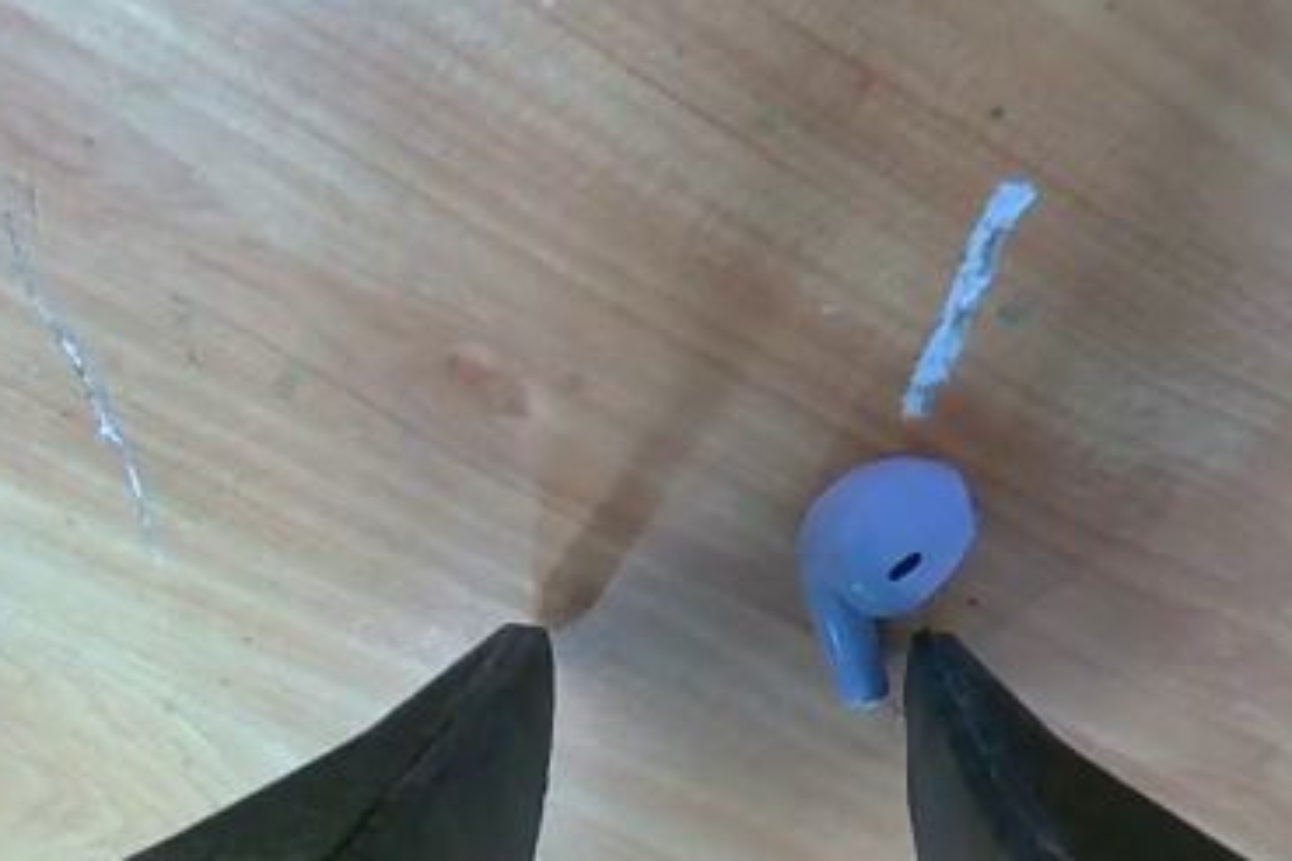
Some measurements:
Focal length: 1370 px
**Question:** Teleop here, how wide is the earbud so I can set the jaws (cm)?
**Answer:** 1.5 cm

